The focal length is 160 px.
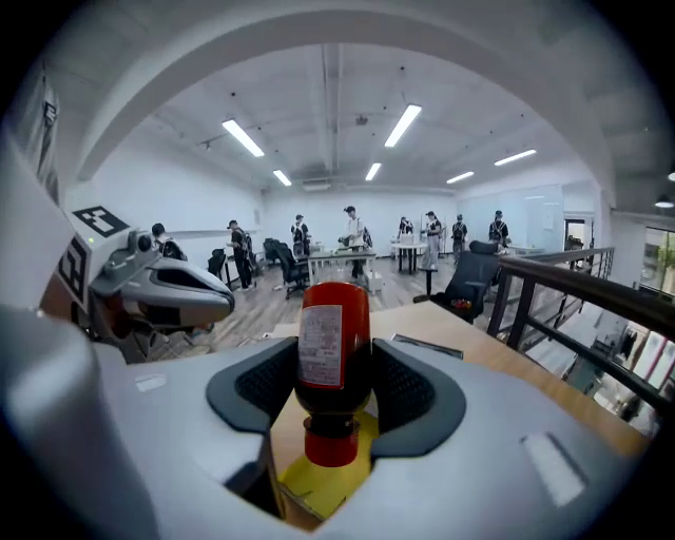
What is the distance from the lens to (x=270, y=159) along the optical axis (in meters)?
3.890

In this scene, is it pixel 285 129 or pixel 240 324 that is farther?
pixel 285 129

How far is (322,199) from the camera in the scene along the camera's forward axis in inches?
223.00

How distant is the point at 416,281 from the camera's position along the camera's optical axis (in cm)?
349.2

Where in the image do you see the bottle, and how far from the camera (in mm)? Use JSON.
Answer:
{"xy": [332, 353], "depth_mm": 78}

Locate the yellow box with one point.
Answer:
(316, 480)

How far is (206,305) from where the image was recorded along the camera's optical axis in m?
0.118

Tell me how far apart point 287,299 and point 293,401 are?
2975 mm

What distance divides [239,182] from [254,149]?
95.86 inches

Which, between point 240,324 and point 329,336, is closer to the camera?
point 329,336

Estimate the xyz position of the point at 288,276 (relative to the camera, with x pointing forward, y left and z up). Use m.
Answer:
(3.205, 0.991, -0.237)

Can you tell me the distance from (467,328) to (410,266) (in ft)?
12.842

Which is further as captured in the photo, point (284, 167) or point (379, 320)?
point (284, 167)

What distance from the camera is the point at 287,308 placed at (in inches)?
107.21

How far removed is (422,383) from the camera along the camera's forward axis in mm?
52

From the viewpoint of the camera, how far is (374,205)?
5.594 meters

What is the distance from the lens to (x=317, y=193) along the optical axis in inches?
221.81

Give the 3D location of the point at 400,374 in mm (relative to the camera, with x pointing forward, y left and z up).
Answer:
(66, -32, -54)

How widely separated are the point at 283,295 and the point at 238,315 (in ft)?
3.438
